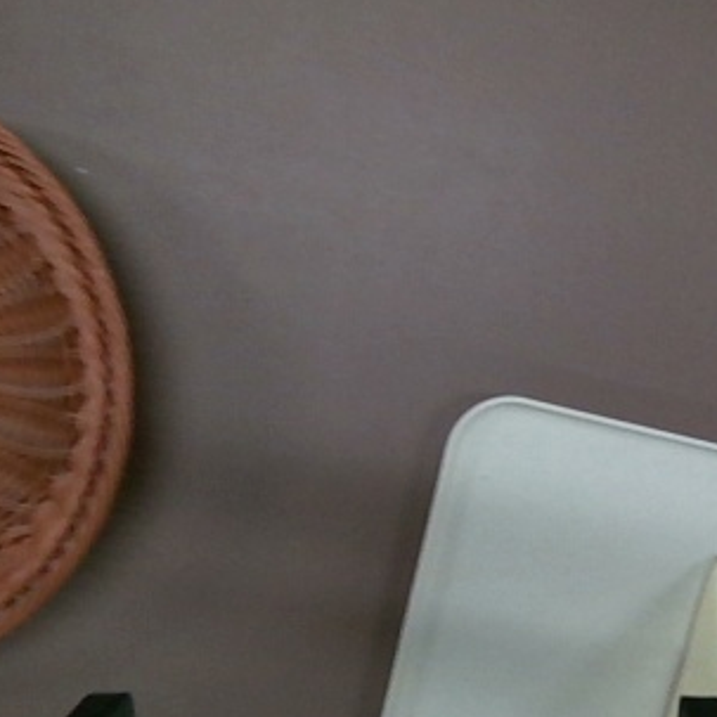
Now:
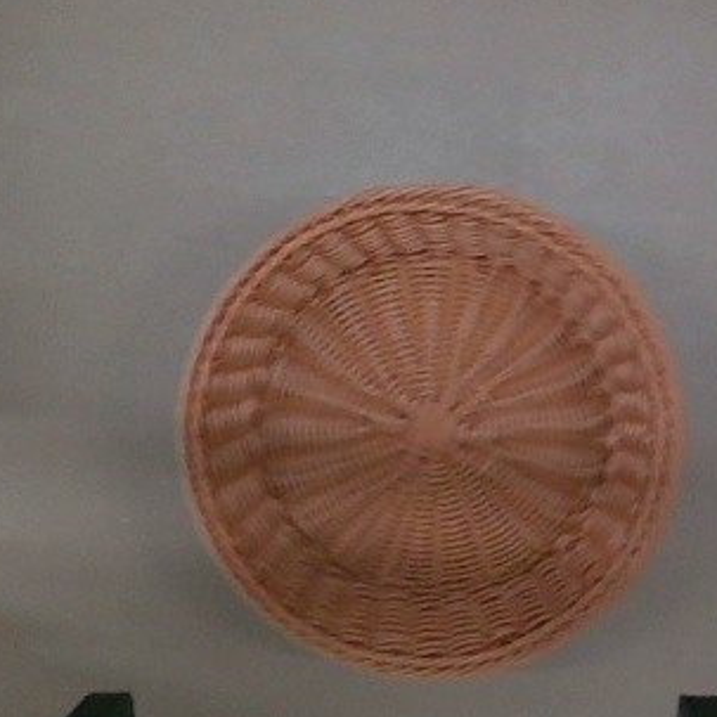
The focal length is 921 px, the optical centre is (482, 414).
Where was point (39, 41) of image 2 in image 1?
out of view
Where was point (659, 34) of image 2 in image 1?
out of view
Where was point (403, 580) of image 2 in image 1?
out of view
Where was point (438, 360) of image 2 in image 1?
out of view
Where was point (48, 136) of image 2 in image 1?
out of view
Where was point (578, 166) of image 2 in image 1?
[86, 78]
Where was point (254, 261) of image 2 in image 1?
out of view
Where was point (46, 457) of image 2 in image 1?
out of view
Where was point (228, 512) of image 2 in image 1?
out of view
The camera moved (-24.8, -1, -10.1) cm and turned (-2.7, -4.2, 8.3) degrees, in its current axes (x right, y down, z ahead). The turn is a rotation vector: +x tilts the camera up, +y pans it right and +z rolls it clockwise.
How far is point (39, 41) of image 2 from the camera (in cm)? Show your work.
Same point in image 1: out of view, so can't triangulate
Estimated depth ≈ 55.0 cm
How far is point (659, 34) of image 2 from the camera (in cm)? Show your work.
Same point in image 1: out of view, so can't triangulate
Estimated depth ≈ 55.5 cm
